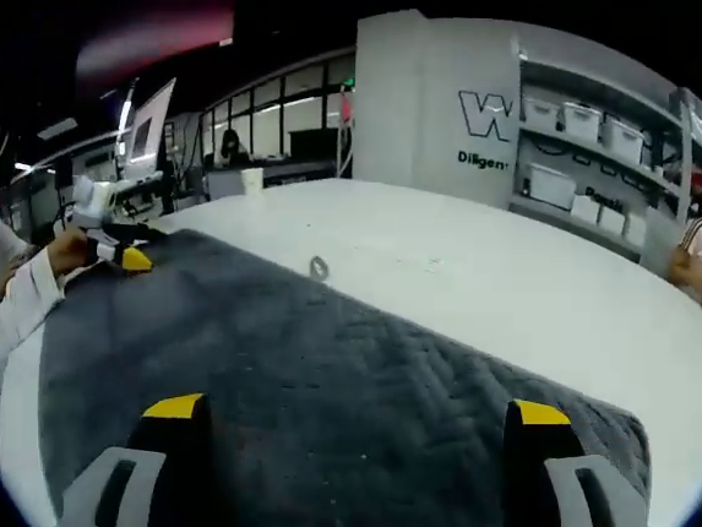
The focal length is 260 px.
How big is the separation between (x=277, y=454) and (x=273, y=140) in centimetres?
496.2

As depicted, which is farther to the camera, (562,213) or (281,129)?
(281,129)

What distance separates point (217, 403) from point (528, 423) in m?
0.168

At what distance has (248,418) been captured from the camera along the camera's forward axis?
123mm

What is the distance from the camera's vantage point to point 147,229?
1.236ft

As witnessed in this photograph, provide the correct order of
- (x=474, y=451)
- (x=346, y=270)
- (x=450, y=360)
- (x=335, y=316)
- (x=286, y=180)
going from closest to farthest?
(x=474, y=451)
(x=450, y=360)
(x=335, y=316)
(x=346, y=270)
(x=286, y=180)

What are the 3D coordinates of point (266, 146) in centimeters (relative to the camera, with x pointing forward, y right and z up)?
(438.4, -157.9, 224.2)

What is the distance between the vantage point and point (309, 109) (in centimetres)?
360.4

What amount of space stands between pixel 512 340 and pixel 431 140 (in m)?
2.585

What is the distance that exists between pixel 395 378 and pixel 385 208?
48.5cm

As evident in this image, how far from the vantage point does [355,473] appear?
0.097 meters

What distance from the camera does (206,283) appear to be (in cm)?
26.2

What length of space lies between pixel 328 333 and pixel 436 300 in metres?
0.116

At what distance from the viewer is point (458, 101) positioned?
6.578 feet

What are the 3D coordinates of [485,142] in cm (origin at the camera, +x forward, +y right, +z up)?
(201.8, 125.7, 115.9)

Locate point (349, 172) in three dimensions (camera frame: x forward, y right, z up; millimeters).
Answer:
(2801, -12, 1030)

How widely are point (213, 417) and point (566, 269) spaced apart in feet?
1.718

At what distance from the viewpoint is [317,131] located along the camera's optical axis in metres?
3.236

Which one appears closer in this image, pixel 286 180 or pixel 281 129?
pixel 286 180

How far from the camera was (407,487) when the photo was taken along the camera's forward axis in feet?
0.290

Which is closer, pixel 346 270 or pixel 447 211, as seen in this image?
pixel 346 270

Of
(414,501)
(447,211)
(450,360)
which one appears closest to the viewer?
(414,501)

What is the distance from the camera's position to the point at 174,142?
4.719 m
